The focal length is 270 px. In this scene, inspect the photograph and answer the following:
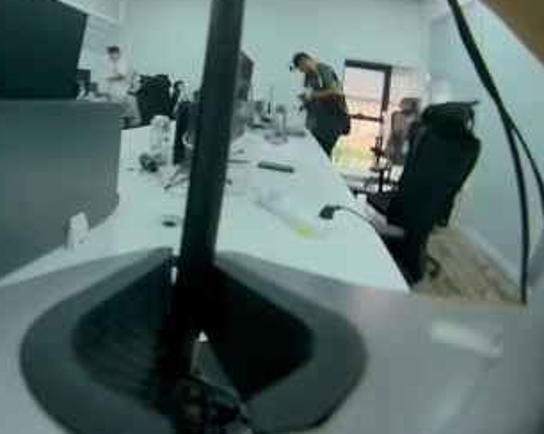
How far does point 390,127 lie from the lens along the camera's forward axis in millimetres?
3540

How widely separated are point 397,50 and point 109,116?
4.723 m

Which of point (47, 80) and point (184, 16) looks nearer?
point (47, 80)

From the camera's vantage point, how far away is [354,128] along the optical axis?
14.159ft

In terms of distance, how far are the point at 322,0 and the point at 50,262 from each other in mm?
4721

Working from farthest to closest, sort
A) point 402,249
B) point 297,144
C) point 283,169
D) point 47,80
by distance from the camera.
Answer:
point 297,144 > point 402,249 > point 283,169 > point 47,80

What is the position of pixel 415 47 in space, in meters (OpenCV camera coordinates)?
(2.475, -2.430, 3.757)

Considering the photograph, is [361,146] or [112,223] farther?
[361,146]

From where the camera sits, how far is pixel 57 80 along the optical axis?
0.434 metres

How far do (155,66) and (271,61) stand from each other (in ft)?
6.465

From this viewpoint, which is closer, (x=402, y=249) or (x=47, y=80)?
(x=47, y=80)

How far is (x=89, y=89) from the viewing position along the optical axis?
10.585 ft

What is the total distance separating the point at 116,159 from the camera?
1.560ft

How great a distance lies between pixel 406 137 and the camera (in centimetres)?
348.1

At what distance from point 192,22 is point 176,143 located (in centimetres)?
392.5

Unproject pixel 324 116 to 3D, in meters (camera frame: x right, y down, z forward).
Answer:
(0.531, -0.912, 2.506)

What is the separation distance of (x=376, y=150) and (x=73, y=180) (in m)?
3.997

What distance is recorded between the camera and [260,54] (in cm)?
370.9

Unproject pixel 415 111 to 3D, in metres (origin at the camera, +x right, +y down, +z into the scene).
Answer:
(1.958, -1.239, 3.411)

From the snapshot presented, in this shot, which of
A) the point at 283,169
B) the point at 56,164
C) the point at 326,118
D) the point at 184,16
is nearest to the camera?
the point at 56,164

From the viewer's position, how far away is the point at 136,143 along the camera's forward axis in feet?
3.832

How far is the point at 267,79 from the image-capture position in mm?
3859

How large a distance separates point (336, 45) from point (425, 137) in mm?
3165
